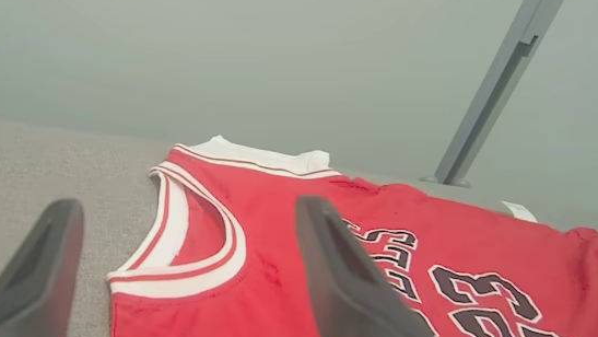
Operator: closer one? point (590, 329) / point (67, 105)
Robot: point (590, 329)
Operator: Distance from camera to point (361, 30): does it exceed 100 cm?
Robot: no
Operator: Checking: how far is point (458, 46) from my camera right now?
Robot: 86.7 cm
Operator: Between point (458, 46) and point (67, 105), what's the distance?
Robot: 59.0 cm
